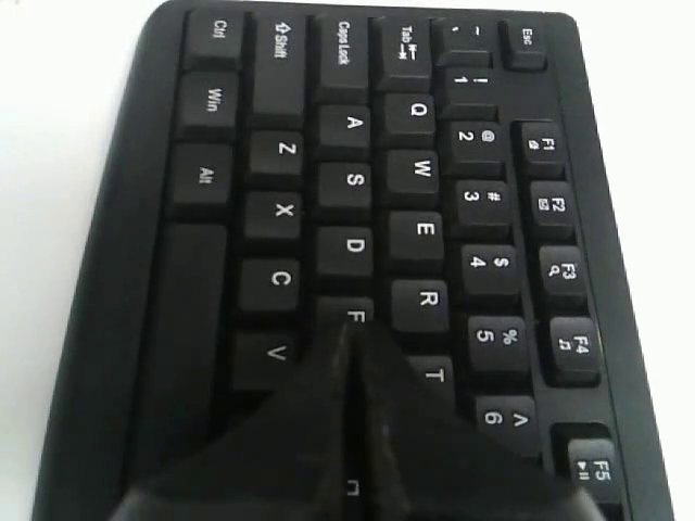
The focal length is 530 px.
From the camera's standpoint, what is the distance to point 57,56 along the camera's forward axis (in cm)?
17.3

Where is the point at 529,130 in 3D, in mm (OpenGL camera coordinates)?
(53, 31, -156)

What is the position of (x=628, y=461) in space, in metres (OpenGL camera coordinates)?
(0.065, -0.052, -0.125)

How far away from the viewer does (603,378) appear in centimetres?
13.3

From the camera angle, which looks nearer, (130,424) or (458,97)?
(130,424)

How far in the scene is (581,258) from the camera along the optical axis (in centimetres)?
14.2

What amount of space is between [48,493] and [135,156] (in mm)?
85

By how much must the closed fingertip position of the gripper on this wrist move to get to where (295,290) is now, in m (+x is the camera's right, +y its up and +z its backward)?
(-0.014, 0.021, -0.013)

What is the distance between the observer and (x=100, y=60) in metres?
0.173

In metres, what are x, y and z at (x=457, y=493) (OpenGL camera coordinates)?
(0.011, -0.025, -0.053)

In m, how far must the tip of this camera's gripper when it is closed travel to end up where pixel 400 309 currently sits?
0.024

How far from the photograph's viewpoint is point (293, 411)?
0.077m

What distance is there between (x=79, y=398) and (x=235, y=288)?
43 mm

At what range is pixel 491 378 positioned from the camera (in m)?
0.129

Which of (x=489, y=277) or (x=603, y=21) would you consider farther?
(x=603, y=21)

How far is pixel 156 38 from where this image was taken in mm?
164

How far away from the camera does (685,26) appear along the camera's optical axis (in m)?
0.196

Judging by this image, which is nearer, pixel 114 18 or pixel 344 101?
pixel 344 101

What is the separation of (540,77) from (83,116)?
0.141 metres

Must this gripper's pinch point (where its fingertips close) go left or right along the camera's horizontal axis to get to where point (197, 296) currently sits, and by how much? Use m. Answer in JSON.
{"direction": "left", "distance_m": 0.038}

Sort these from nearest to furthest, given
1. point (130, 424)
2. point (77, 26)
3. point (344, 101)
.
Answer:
1. point (130, 424)
2. point (344, 101)
3. point (77, 26)

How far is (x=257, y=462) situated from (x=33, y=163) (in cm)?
13.6

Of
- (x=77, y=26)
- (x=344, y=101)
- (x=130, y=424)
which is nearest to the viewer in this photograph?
(x=130, y=424)

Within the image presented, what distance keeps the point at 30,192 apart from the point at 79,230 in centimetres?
1.9

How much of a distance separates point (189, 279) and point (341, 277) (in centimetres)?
3.8

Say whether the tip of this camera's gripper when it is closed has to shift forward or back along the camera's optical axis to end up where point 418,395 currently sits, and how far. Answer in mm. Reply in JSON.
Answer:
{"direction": "back", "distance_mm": 37}

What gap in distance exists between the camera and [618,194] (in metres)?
0.168
